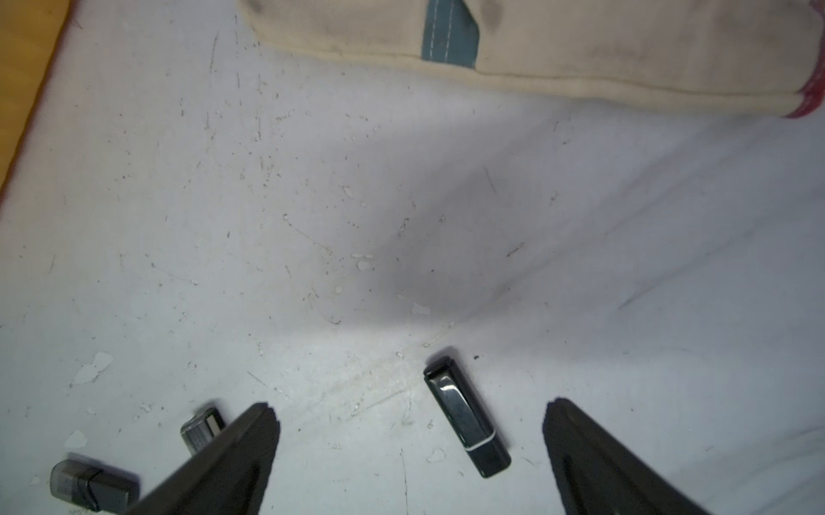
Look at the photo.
is it lined up with the black flash drive at pixel (445,380) within 0.7 inches or not
(yes/no) No.
1 inch forward along the gripper axis — would that still leave it short of the black flash drive at pixel (445,380)? (yes/no) Yes.
